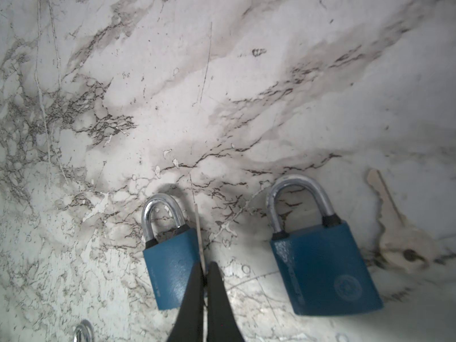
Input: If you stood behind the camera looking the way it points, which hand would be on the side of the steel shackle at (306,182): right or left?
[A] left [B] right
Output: B
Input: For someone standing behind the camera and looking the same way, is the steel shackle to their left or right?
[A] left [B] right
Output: B
